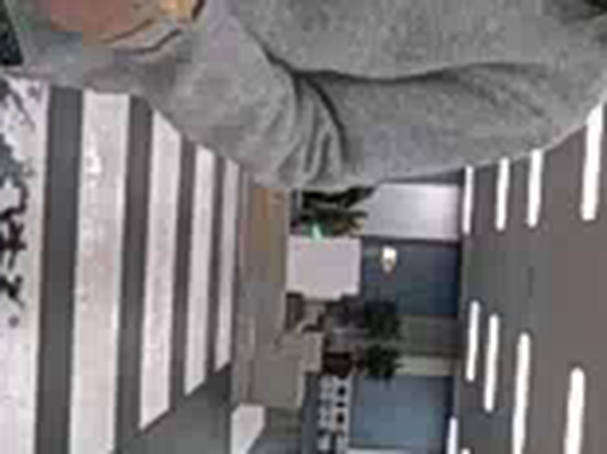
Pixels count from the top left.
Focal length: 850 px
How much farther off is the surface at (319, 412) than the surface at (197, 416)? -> 9.20 m
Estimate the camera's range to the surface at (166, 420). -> 4.62 m
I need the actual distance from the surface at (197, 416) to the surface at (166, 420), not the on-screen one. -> 0.78 m
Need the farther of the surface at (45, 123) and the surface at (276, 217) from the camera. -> The surface at (276, 217)
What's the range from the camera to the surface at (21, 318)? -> 2.70 m
